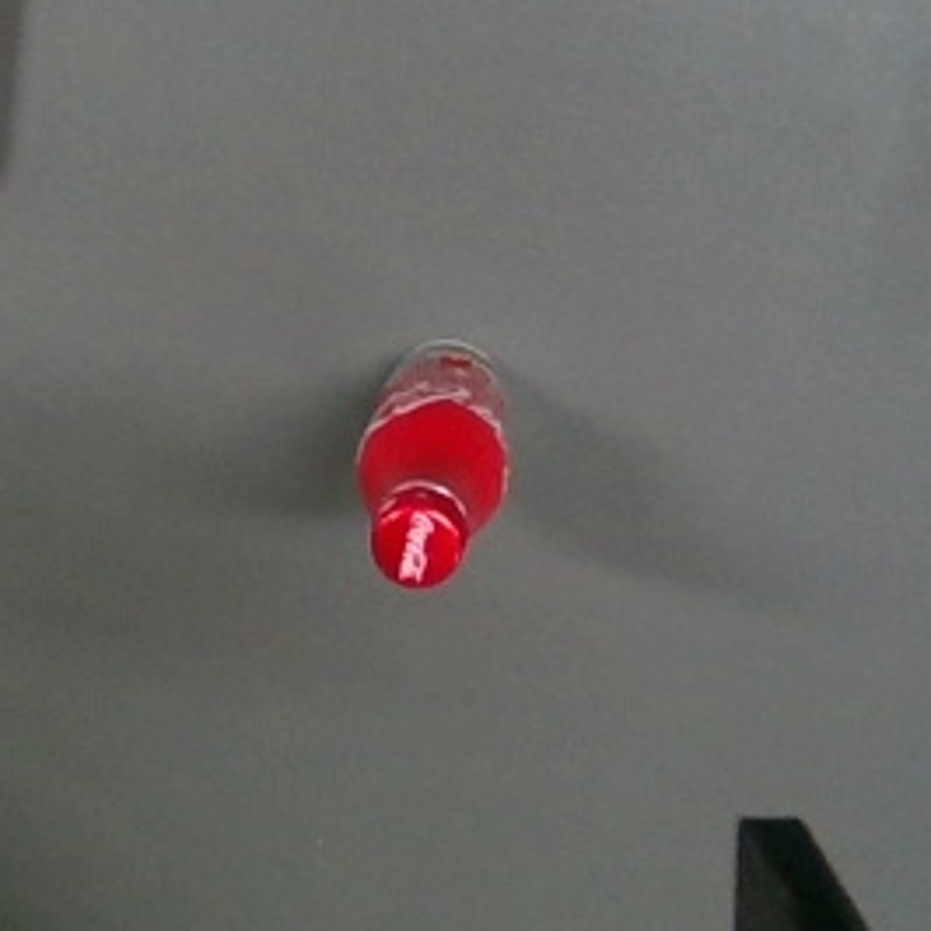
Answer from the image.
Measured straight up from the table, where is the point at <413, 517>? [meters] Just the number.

0.186

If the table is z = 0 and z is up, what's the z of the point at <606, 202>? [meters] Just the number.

0.000

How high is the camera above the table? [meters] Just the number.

0.563

